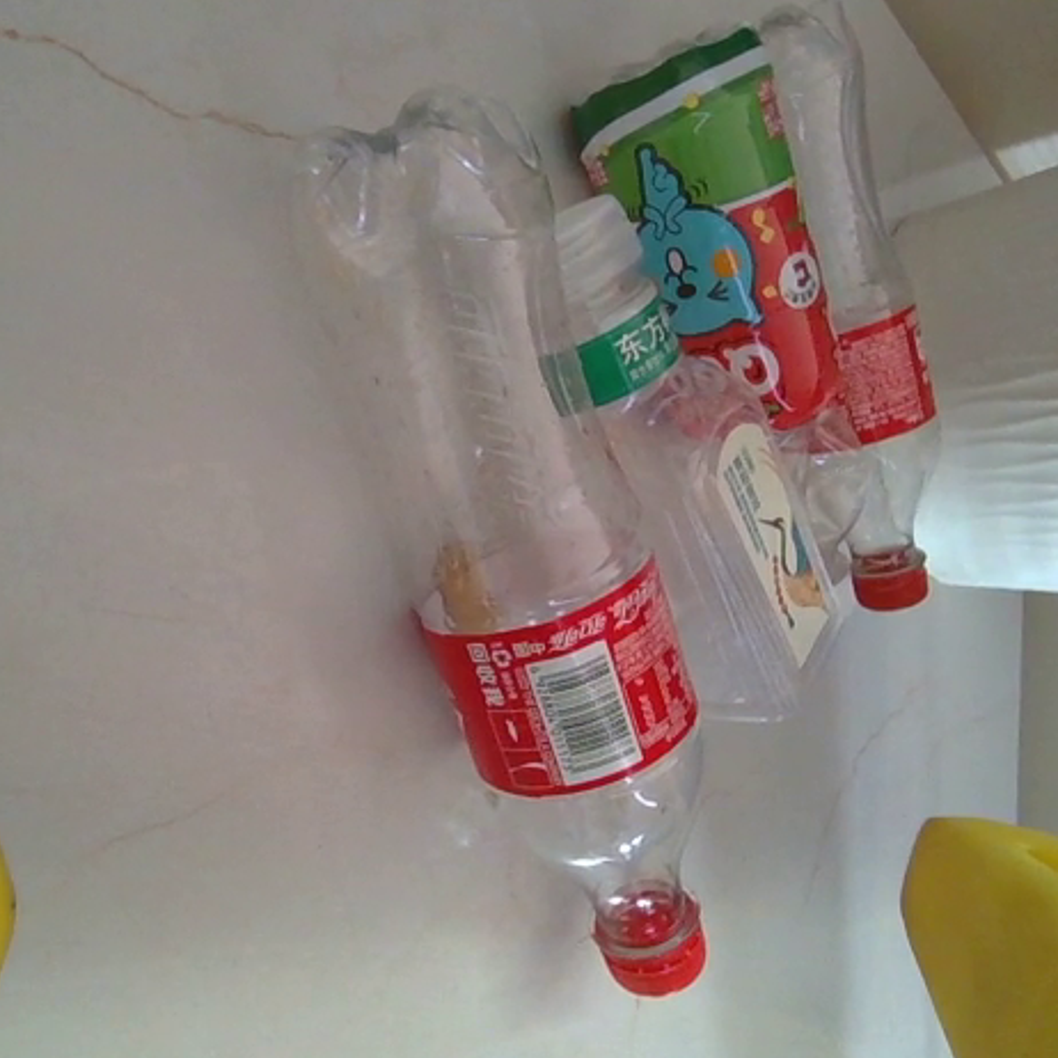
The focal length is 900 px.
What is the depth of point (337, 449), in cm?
23.1
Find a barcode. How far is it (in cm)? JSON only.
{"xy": [585, 706], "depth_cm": 21.1}
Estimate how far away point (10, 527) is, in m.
0.176
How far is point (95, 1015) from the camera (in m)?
0.184
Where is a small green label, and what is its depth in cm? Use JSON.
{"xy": [630, 356], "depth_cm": 24.6}
